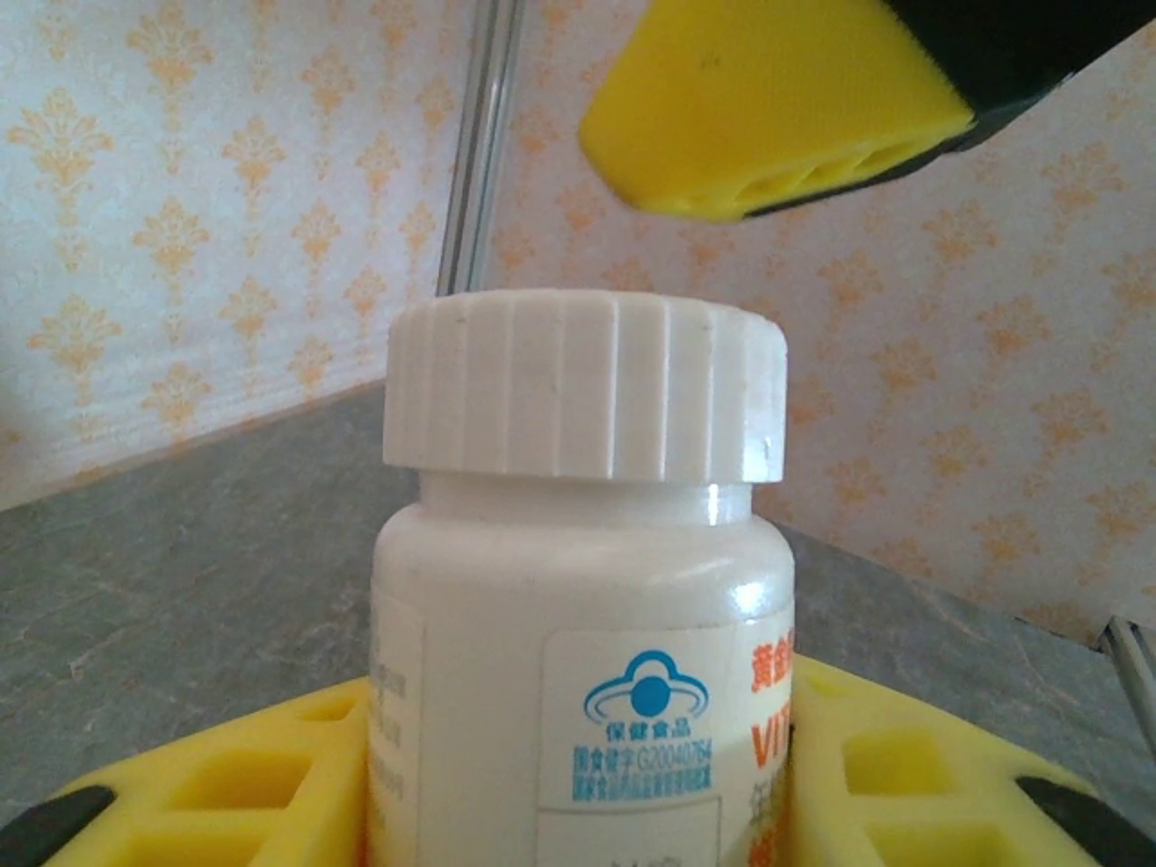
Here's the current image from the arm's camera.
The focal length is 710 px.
If you pan a magnifier downward starting at the photo's top edge, which of the ribbed white cap @ (551, 383) or the white bottle @ (584, 595) does it pass over first? the ribbed white cap
Which of the ribbed white cap @ (551, 383) or the white bottle @ (584, 595) leaves more empty space between itself and the top of the image? the white bottle
